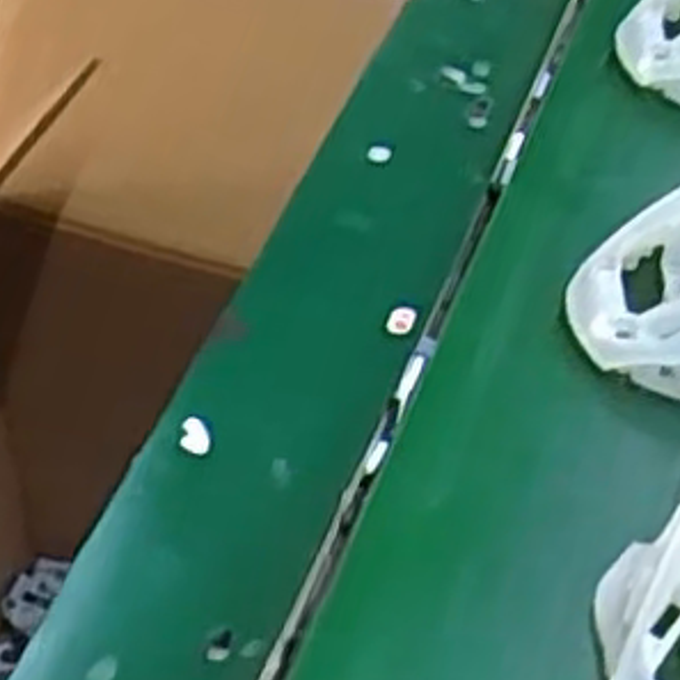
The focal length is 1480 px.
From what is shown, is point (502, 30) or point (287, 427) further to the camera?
point (502, 30)

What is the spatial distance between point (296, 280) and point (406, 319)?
33mm

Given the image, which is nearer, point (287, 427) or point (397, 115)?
point (287, 427)

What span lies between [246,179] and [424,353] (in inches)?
21.16

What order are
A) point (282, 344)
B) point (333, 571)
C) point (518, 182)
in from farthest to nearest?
1. point (518, 182)
2. point (282, 344)
3. point (333, 571)

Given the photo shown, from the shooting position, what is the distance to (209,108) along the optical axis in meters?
0.877

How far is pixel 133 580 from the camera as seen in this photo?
32.3 centimetres

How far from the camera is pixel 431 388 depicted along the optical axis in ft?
1.218

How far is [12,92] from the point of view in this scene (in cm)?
90.3

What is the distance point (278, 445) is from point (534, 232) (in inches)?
3.98

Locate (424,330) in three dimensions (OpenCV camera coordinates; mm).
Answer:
(22, -2, 376)

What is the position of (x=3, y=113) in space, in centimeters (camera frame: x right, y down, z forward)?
(-20.2, -13.6, 91.6)

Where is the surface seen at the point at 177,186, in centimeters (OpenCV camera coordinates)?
(-9.8, -9.2, 90.8)

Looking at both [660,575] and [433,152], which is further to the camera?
[433,152]

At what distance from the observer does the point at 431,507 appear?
1.152ft

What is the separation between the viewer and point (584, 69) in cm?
45.6

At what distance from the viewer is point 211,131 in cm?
88.6

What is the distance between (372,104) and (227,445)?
13.5 centimetres

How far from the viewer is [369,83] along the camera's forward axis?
17.64 inches

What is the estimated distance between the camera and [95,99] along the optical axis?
88.5 cm

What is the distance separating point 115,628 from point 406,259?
0.126m

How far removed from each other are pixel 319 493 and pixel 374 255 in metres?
0.077

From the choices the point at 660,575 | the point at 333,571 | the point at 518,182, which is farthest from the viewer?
the point at 518,182
